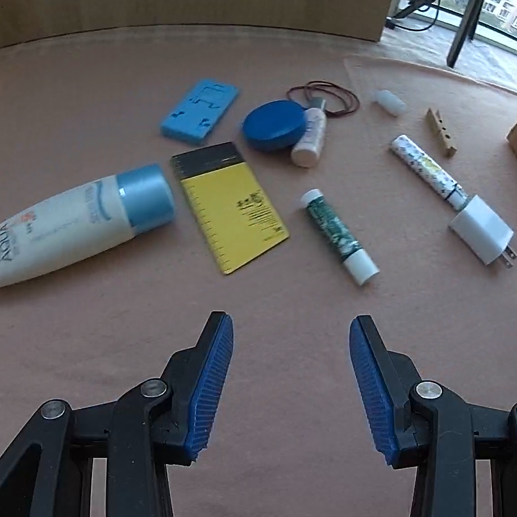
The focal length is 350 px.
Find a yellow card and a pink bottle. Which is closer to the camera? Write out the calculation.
Yellow card: pixel (236, 212), depth ≈ 21.8 cm
Pink bottle: pixel (311, 135), depth ≈ 24.6 cm
Depths: 21.8 < 24.6
Answer: yellow card
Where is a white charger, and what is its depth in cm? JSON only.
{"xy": [483, 234], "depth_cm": 23.2}
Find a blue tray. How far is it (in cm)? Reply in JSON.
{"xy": [201, 109], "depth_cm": 25.3}
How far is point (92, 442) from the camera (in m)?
0.061
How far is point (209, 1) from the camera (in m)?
0.307
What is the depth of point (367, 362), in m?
0.092
